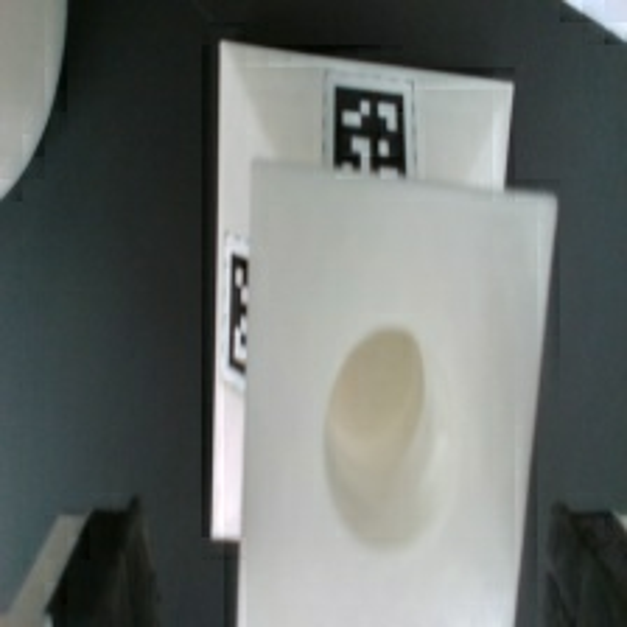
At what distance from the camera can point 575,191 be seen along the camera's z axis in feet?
0.479

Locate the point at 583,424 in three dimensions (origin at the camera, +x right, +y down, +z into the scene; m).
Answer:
(0.093, 0.023, 0.155)

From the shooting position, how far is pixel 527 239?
0.264 ft

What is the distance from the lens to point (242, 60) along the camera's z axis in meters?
0.125

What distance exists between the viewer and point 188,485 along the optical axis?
152 millimetres

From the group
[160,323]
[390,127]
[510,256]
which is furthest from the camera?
[160,323]

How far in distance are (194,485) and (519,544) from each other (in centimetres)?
10.5

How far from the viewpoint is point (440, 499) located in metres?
0.087

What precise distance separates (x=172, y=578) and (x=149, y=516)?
1.5 cm

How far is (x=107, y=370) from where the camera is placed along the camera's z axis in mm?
146

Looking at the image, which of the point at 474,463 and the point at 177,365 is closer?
the point at 474,463

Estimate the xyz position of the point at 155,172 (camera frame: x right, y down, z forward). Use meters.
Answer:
(-0.052, -0.024, 0.140)

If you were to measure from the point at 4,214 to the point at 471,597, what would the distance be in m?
0.148

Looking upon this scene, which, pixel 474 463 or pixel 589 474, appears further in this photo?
pixel 589 474

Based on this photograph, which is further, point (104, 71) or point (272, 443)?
point (104, 71)

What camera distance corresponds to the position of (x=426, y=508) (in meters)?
0.088

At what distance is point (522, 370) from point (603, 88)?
0.093m

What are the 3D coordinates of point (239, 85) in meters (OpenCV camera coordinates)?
(-0.022, -0.036, 0.126)

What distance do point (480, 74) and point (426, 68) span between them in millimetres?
17

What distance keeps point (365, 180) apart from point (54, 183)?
0.110 meters

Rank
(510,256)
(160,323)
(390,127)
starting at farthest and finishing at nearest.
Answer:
(160,323)
(390,127)
(510,256)

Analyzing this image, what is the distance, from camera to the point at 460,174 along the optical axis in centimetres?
13.0

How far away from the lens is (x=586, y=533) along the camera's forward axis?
7.5cm
